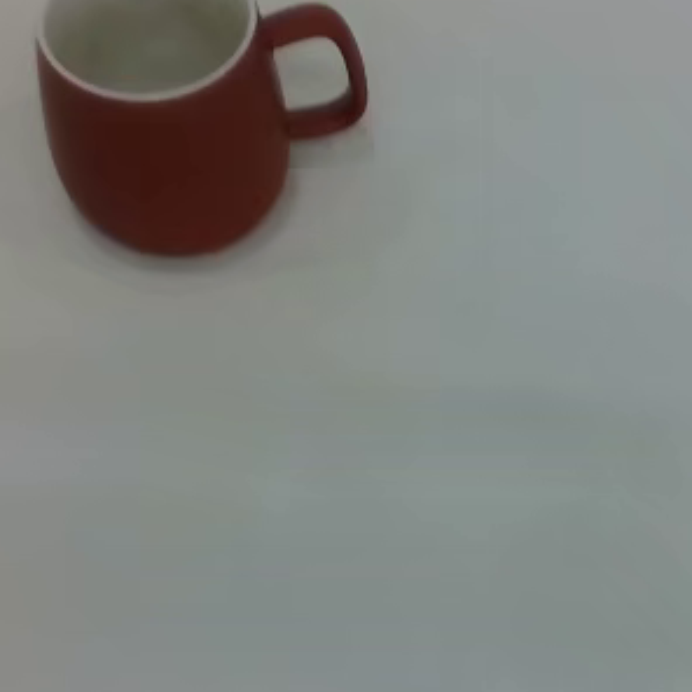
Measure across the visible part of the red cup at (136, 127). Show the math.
Physical size ≈ 10.4 cm
Opposite edges: (70, 196), (253, 5)
Size in pixels = sqrt((253 - 70)^2 + (196 - 5)^2) = 265 px
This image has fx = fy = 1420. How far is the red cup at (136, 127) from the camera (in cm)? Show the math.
Depth = focal length * physical size / size in pixels = 1420 * 10.4 / 265 = 55.7 cm
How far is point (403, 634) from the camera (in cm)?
50.1
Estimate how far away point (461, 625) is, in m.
0.503
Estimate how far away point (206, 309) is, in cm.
56.4
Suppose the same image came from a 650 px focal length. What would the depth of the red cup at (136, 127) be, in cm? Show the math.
Depth = focal length * physical size / size in pixels = 650 * 10.4 / 265 = 25.5 cm
